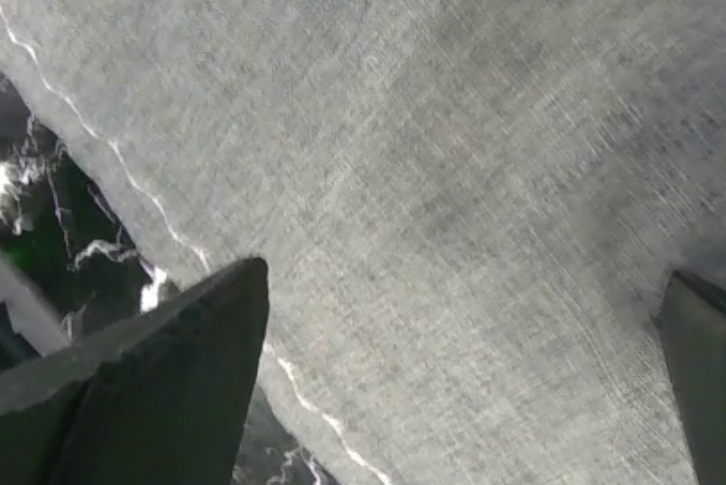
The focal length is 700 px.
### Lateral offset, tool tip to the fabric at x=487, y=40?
Right 0.7 cm

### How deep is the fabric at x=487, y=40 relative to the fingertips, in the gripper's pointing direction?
Roughly 4.3 cm

